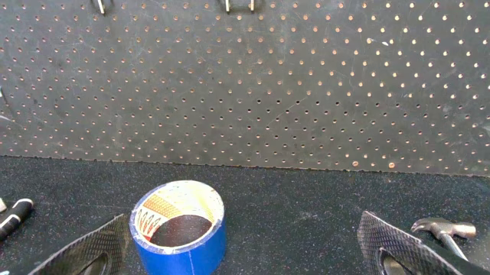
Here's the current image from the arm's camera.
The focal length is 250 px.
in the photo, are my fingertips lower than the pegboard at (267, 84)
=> yes
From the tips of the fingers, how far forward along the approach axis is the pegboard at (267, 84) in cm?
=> 24.3 centimeters
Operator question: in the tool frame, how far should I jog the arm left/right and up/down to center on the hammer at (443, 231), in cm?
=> right 20.8 centimeters / down 13.5 centimeters
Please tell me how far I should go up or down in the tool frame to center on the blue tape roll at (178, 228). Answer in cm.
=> down 15.0 centimeters
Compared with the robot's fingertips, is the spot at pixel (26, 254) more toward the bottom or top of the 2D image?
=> bottom
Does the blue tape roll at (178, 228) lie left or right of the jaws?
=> left
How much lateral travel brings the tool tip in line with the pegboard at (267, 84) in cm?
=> right 2.6 centimeters
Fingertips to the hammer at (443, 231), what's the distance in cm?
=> 27.3 centimeters
